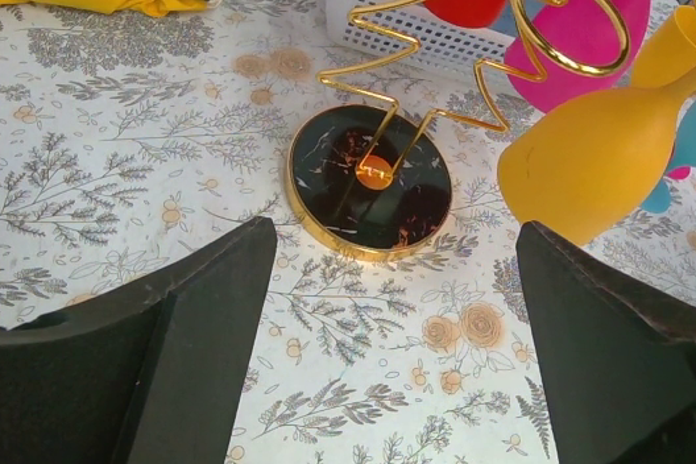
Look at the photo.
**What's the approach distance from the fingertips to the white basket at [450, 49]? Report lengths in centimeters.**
About 35.9 cm

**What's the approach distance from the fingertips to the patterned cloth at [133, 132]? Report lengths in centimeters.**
About 21.2 cm

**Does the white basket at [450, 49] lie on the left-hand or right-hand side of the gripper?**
Right

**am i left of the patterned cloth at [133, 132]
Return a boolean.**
False

